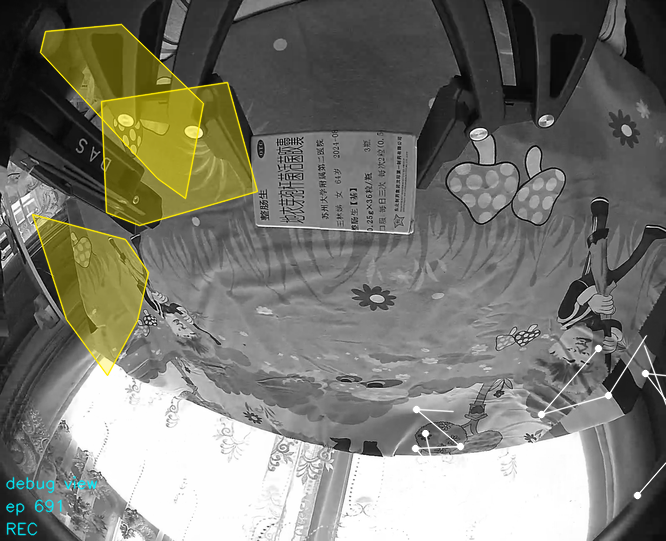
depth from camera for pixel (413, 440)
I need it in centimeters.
37.9 centimeters
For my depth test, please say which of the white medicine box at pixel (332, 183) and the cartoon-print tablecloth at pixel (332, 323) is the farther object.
the cartoon-print tablecloth
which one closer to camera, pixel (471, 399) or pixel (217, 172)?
pixel (217, 172)
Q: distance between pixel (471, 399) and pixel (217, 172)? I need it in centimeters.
46.8 centimeters
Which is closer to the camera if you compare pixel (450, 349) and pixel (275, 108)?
pixel (275, 108)
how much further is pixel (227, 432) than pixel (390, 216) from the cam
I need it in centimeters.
38.2 centimeters
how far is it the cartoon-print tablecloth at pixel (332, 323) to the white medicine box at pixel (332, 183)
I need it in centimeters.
20.6 centimeters
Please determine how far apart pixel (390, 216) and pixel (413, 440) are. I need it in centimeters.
48.3 centimeters
